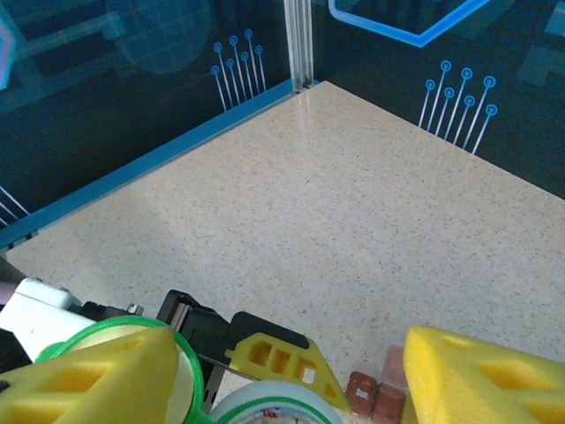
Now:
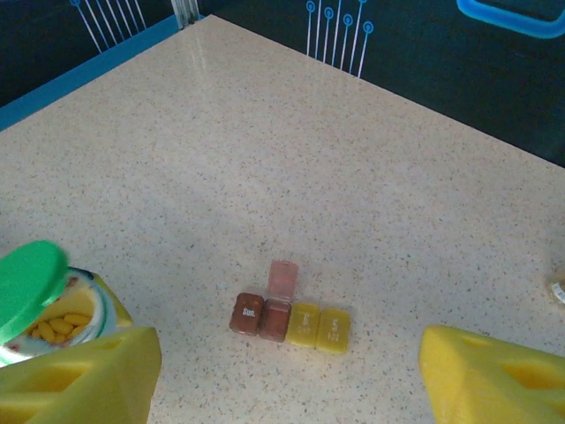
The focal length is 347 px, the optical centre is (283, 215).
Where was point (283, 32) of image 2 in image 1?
[397, 103]
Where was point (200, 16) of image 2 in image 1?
[314, 81]
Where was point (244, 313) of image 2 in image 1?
[358, 393]
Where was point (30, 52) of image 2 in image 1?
[173, 111]
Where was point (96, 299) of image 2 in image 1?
moved
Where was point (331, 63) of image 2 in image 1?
[444, 137]
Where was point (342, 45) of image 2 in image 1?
[459, 123]
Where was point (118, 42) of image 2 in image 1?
[241, 102]
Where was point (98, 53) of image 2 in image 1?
[223, 111]
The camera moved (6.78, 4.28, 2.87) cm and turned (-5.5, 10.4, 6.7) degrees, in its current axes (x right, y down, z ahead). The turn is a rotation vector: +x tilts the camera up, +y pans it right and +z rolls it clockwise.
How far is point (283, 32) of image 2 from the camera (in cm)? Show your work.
Match in image 1: (397, 103)
Lens distortion: small
Corrected for the turn = (397, 103) rotated by (5.5, -10.4, -6.7) degrees = (318, 61)
Parallax in x = 318 - 283 = 35 px
Pixels from centre = 318 - 283 = 35 px
Depth = (focal length · move right - pixels from centre · move ahead) / parallax = (347 · 6.78 - 35 · 2.87) / 35 = (2352.66 - 100.45) / 35 = 2252.21 / 35 = 64.3 cm
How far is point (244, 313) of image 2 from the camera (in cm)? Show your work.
Match in image 1: (358, 393)
Lens distortion: small
Corrected for the turn = (358, 393) rotated by (5.5, -10.4, -6.7) degrees = (309, 343)
Parallax in x = 309 - 244 = 65 px
Pixels from centre = 309 - 283 = 26 px
Depth = (focal length · move right - pixels from centre · move ahead) / parallax = (347 · 6.78 - 26 · 2.87) / 65 = (2352.66 - 74.62) / 65 = 2278.04 / 65 = 35.0 cm
